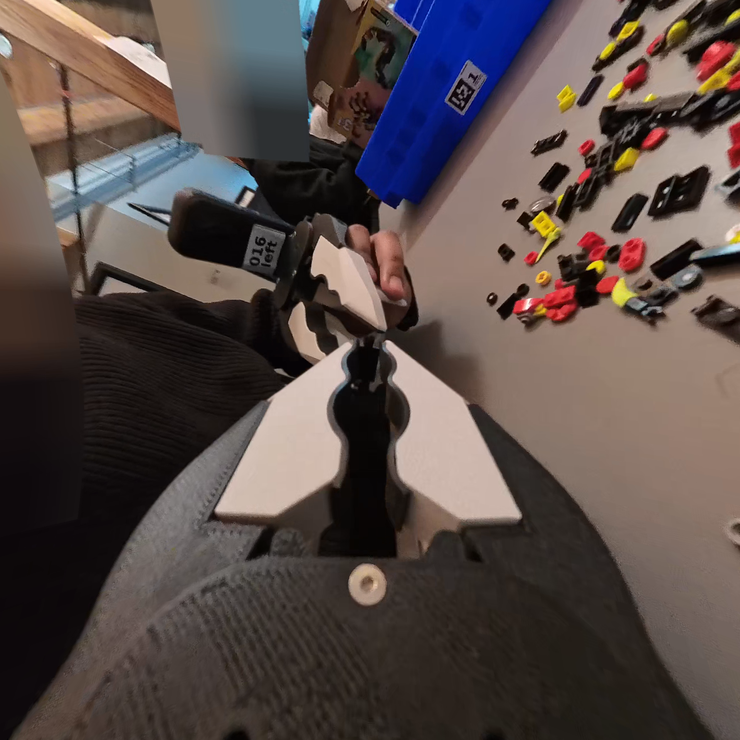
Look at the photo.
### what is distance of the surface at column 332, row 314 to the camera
23.8cm

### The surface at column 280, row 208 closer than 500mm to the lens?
no

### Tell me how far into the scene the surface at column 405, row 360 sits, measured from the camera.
11.5cm

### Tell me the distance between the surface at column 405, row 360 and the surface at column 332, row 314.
13.5cm

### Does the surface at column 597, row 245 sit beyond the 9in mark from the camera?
no

